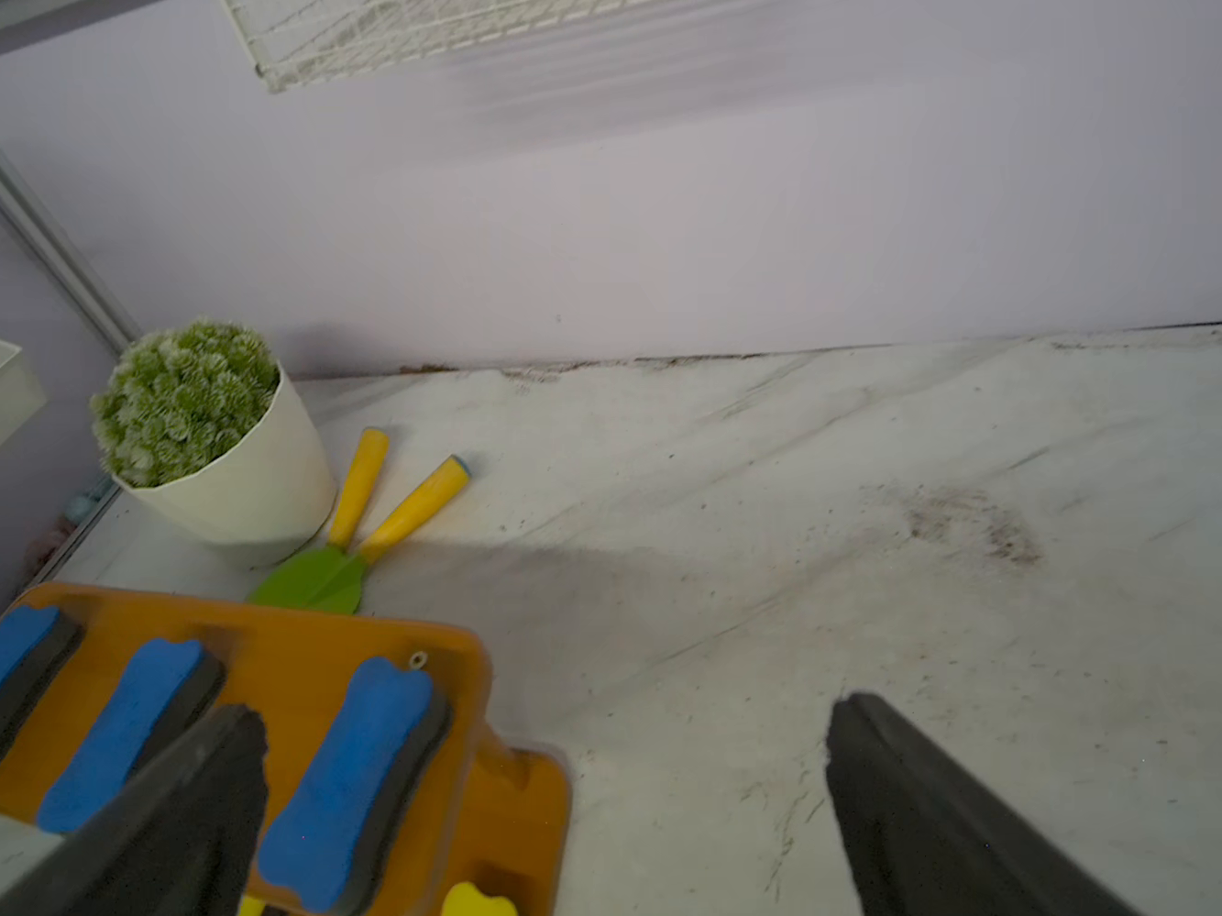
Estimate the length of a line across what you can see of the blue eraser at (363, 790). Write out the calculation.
Real span ≈ 3.6 cm
Edges: (308, 767), (403, 807)
Apparent span = √((403 - 308)² + (807 - 767)²) = 103 px
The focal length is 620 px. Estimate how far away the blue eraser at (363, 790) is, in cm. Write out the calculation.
Distance = focal length × real span / apparent span = 620 × 3.6 / 103 = 21.7 cm
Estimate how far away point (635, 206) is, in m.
0.476
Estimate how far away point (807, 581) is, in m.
0.386
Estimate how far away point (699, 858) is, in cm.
30.4
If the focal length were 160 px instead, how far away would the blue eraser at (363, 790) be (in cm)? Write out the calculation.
Distance = focal length × real span / apparent span = 160 × 3.6 / 103 = 5.6 cm
